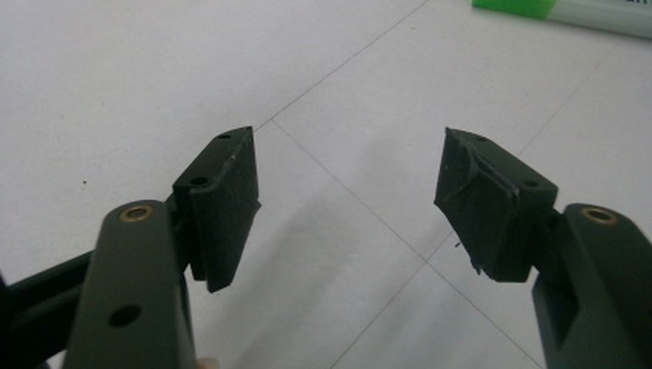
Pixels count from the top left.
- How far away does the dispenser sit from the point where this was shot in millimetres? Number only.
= can't see any dispenser
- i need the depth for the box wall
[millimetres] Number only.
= box wall not visible
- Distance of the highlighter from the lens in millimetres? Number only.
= 176
